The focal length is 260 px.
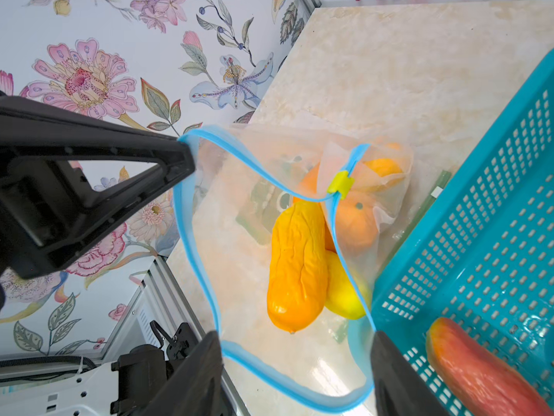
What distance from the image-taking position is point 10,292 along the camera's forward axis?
0.543 meters

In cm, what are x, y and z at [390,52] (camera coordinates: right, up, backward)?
(18.5, 23.5, -39.8)

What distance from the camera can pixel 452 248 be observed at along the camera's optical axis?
0.243m

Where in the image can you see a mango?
(296, 267)

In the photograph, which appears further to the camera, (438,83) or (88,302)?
(88,302)

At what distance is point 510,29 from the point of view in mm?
296

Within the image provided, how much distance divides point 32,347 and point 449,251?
82.6 cm

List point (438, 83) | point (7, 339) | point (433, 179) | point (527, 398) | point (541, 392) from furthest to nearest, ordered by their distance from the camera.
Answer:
point (7, 339)
point (438, 83)
point (433, 179)
point (541, 392)
point (527, 398)

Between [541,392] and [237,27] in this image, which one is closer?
[541,392]

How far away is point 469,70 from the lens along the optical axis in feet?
1.036

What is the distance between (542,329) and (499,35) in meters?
0.325

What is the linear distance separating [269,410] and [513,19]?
0.597 m

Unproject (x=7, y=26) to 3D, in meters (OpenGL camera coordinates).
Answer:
(-0.380, 0.240, -0.397)

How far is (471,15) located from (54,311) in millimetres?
918

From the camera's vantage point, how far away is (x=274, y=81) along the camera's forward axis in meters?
0.556

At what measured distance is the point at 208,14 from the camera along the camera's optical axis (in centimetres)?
51.5

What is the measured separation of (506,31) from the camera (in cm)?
29.8

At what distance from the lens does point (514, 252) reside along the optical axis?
238 millimetres
